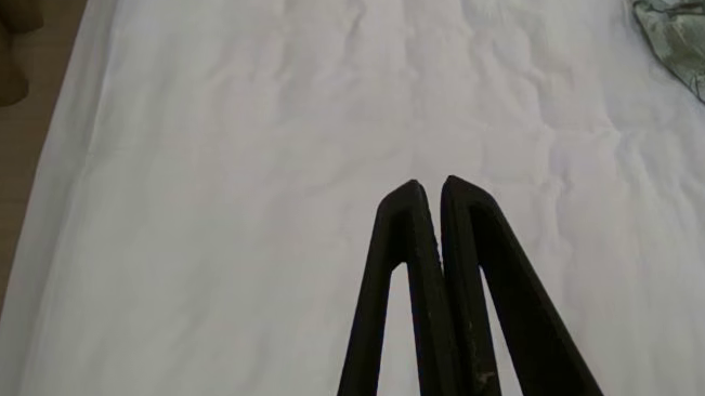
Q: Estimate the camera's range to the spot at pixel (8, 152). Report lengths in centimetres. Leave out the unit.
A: 139.4
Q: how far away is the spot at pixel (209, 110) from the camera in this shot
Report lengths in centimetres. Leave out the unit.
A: 69.8
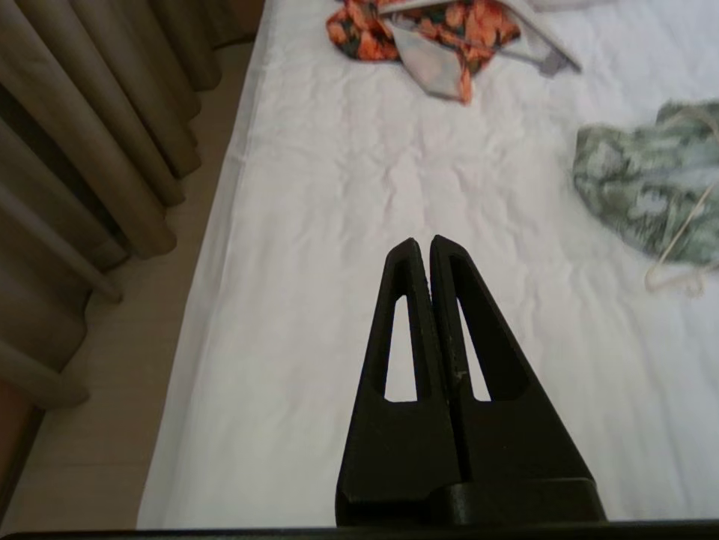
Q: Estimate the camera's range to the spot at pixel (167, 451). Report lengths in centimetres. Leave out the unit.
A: 55.2
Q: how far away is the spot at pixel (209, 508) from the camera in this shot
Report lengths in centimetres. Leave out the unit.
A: 48.8
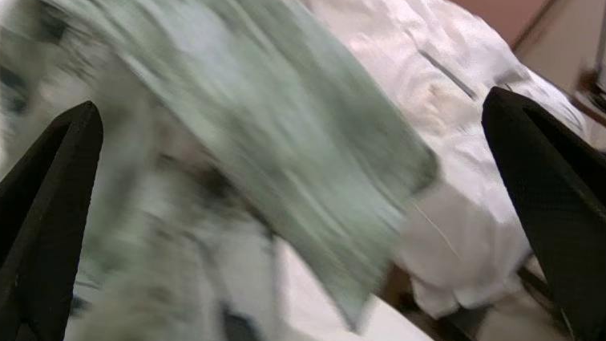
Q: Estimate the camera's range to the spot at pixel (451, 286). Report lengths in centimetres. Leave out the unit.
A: 110.2
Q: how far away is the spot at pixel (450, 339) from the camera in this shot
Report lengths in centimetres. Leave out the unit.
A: 132.2
